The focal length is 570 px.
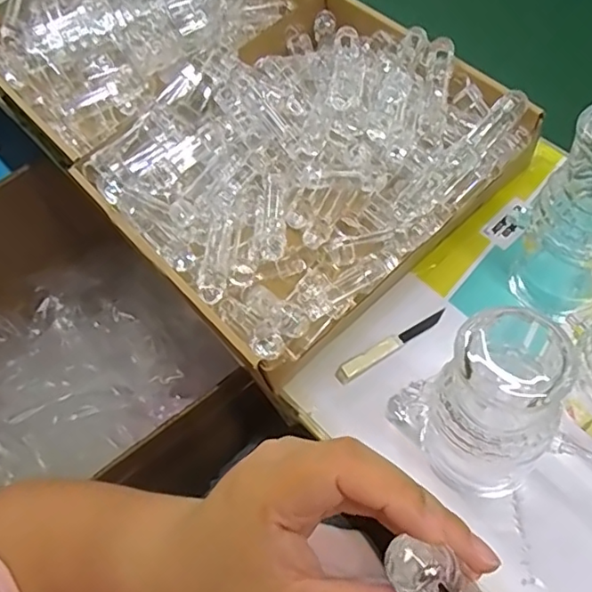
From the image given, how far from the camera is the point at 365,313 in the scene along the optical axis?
469 mm

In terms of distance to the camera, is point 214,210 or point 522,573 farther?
point 214,210

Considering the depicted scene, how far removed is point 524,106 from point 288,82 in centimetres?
20.9

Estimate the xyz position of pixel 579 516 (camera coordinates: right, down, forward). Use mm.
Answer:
(192, 150, 373)

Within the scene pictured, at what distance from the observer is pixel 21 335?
921 millimetres

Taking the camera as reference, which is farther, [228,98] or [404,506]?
[228,98]

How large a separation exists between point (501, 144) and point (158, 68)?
34.7 cm

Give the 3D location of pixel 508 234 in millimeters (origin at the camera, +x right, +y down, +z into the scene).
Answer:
(182, -52, 481)

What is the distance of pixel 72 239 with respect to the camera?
3.029ft

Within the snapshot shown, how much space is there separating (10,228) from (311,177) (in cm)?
52.6

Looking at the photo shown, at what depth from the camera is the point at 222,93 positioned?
537 millimetres

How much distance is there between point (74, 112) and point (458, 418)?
1.501ft

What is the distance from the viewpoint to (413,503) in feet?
0.598

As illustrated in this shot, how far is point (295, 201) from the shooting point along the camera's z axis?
20.07 inches

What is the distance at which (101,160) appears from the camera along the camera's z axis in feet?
1.677

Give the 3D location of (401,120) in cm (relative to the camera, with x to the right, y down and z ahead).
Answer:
(9.0, -14.7, 48.1)

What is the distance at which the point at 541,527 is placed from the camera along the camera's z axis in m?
0.373

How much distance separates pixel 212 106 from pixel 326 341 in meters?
0.251

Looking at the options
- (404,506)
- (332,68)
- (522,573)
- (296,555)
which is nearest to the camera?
(404,506)

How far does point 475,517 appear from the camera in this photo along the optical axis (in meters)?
0.385

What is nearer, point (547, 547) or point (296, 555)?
point (296, 555)

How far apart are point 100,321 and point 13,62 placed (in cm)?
33.8

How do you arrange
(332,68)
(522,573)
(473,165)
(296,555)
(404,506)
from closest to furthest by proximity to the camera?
(404,506) → (296,555) → (522,573) → (473,165) → (332,68)
